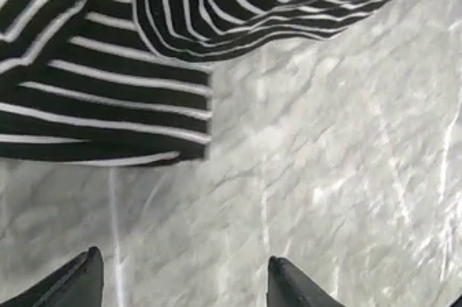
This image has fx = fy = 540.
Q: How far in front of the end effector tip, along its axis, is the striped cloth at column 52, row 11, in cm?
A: approx. 8.6 centimeters
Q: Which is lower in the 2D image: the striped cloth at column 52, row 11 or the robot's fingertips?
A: the robot's fingertips
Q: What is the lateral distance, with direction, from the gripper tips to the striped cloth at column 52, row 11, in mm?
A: 48 millimeters to the left
